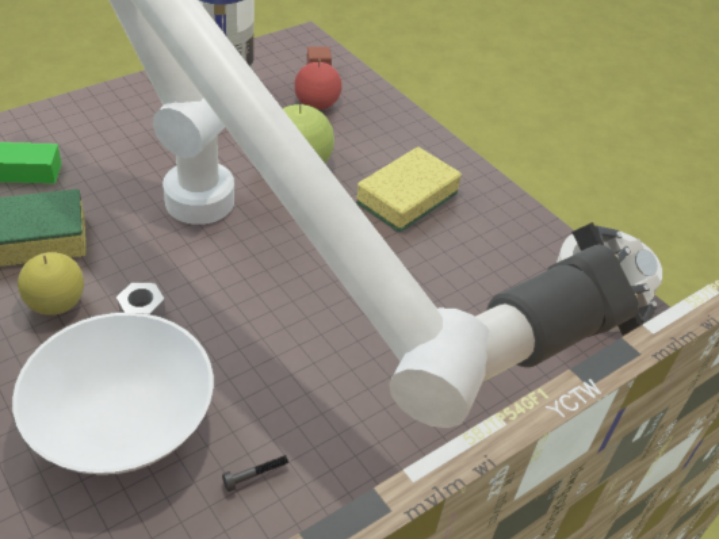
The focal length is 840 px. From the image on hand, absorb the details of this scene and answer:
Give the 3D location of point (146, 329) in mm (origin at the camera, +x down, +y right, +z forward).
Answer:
(54, -190, 742)

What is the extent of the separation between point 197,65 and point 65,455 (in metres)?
0.329

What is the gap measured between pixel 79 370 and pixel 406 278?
1.045 ft

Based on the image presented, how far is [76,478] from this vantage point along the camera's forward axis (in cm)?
67.4

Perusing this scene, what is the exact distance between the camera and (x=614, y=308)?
2.152 feet

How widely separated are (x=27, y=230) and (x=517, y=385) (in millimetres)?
497

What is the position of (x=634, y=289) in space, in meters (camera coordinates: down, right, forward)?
(0.016, 0.225, 0.697)

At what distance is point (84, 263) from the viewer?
2.761ft

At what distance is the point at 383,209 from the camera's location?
90.9cm

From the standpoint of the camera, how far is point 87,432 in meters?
0.700

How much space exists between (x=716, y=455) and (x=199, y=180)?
0.545 m

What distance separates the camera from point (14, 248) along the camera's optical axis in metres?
0.815

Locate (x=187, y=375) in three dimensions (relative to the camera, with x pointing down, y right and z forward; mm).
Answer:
(93, -150, 728)

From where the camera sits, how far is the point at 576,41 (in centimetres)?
262.2

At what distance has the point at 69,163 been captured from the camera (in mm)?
950

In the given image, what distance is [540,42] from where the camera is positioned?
102.35 inches
